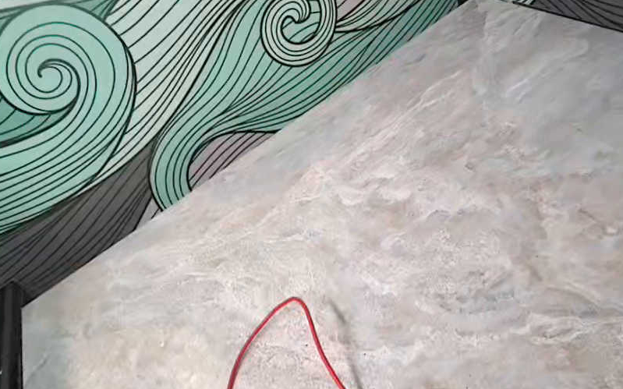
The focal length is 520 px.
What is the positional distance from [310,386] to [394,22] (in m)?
0.53

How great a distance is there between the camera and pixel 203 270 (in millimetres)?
557

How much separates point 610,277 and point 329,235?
0.24 meters

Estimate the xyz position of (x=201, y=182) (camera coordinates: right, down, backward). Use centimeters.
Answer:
(-15.3, -1.6, -74.3)

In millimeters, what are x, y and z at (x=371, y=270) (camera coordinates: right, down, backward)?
(54, 63, -469)

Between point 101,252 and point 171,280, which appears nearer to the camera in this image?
point 171,280

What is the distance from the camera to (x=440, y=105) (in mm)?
596

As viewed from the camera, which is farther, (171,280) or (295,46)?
(295,46)

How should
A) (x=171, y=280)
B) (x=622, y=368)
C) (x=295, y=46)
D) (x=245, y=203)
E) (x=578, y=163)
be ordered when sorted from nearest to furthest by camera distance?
(x=622, y=368), (x=578, y=163), (x=171, y=280), (x=245, y=203), (x=295, y=46)

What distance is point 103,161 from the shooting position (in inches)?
26.37

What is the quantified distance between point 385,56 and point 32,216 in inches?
20.57

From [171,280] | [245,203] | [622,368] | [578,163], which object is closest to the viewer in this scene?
[622,368]

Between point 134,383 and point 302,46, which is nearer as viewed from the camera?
point 134,383

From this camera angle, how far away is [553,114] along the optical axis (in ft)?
1.69

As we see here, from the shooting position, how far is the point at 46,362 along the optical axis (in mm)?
556

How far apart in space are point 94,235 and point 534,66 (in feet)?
1.91

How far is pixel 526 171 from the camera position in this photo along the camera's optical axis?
47.9 centimetres

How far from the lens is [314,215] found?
552 millimetres

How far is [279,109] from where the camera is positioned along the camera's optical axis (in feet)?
2.44

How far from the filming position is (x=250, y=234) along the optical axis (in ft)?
1.87

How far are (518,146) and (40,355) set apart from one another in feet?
1.73

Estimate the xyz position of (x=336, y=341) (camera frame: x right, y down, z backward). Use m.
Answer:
(0.021, 0.112, -0.434)

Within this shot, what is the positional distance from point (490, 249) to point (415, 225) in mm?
73
